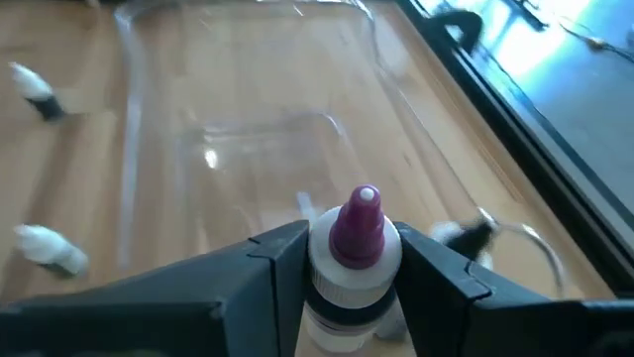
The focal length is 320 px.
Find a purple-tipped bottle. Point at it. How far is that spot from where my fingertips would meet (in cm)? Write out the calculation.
Where the fingertips would meet: pixel (354, 234), depth: about 10.9 cm
Purple-tipped bottle: pixel (355, 251), depth: about 8.1 cm
Forward = object depth - fingertip depth = 8.1 - 10.9 = -2.8 cm
Right of the fingertips: about -0.2 cm
Down from the fingertips: about -0.1 cm
Total distance = sqrt(forward^2 + right^2 + down^2) = sqrt((-2.8)^2 + (-0.2)^2 + (-0.1)^2) = 2.8 cm
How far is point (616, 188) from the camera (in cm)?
147.0
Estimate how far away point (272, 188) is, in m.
0.262
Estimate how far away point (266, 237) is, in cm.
8.3
